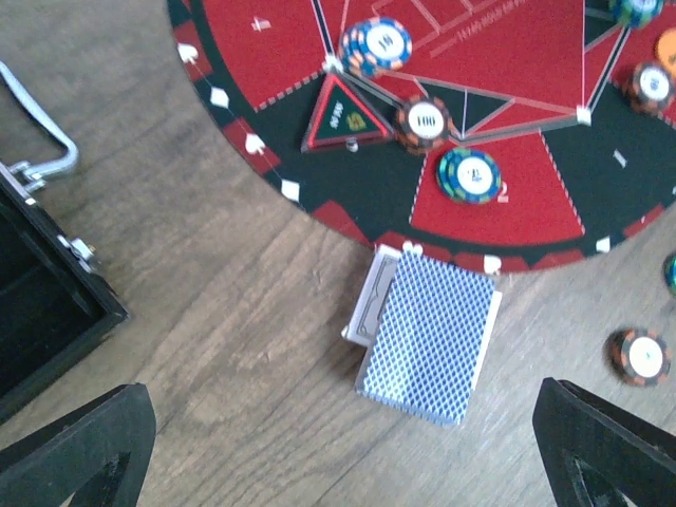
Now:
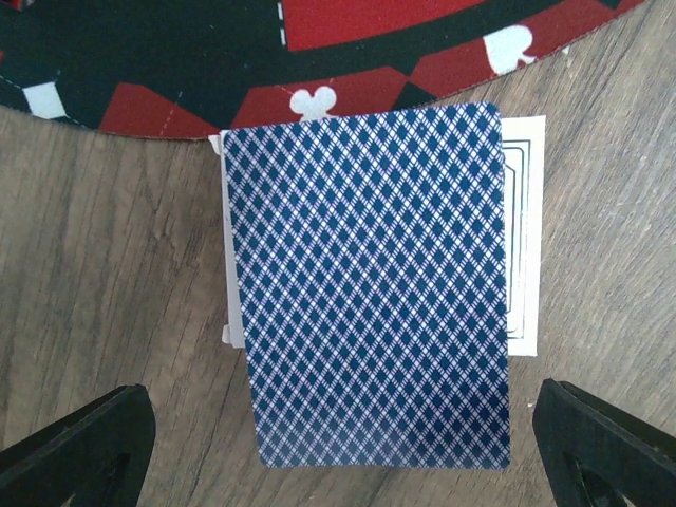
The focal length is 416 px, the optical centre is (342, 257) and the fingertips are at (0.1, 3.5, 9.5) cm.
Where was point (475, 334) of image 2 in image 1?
[463, 369]
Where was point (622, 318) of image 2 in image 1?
[505, 394]
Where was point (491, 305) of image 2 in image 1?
[472, 360]
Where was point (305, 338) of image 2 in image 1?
[400, 347]
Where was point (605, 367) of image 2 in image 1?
[494, 414]
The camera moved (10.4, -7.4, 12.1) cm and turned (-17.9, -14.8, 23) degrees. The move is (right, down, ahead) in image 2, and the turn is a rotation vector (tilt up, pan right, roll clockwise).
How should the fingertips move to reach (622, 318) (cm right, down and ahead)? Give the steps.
In image 1: (505, 394)
Lens distortion: small
Corrected for the turn = (505, 394) rotated by (17.9, 14.8, -23) degrees = (658, 166)
Disparity in y = 166 − 318 = -152 px
Pixels from centre = 166 − 257 = -91 px
Depth = (focal length × move down − pixels from centre × move ahead) / disparity = (416 × (-7.4) − (-91) × 12.1) / (-152) = (-3078.4 − (-1101.1)) / (-152) = -1977.3 / (-152) = 13.0 cm
Right of the camera ≈ 8.9 cm
Down from the camera ≈ 1.9 cm
Offset = (right, down, depth) − fingertips = (8.9, 1.9, 13.0) − (0.1, 3.5, 9.5) = (8.8, -1.6, 3.5) cm
Would closing now pinch that exact spot? no
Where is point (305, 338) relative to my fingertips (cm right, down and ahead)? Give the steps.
In image 1: (400, 347)
Lens distortion: small
Corrected for the turn = (400, 347) rotated by (17.9, 14.8, -23) degrees = (520, 166)
Disparity in x = 520 − 305 = 215 px
Pixels from centre = 520 − 342 = 178 px
Depth = (focal length × move right − pixels from centre × move ahead) / disparity = (416 × 10.4 − 178 × 12.1) / 215 = (4326.4 − 2153.8) / 215 = 2172.6 / 215 = 10.1 cm
Right of the camera = (x − centre x) × depth / focal length = (305 − 342) × 10.1 / 416 = -0.9 cm
Down from the camera = (y − centre y) × depth / focal length = (338 − 257) × 10.1 / 416 = 2.0 cm
Offset = (right, down, depth) − fingertips = (-0.9, 2.0, 10.1) − (0.1, 3.5, 9.5) = (-1.0, -1.5, 0.6) cm
Would closing now pinch that exact spot? maybe
